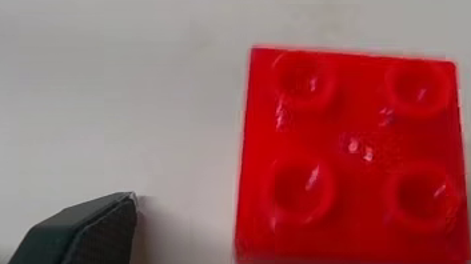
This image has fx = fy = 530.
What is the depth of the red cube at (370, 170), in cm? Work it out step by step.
True size ≈ 3.3 cm
Edges: (242, 169), (465, 172)
Size in pixels = √((465 − 242)² + (172 − 169)²) = 223 px
Distance from the camera = focal length × true size ÷ size in pixels = 530 × 3.3 ÷ 223 = 7.8 cm
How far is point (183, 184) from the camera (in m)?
0.104
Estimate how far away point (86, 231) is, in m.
0.074
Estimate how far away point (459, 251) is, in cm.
7.3
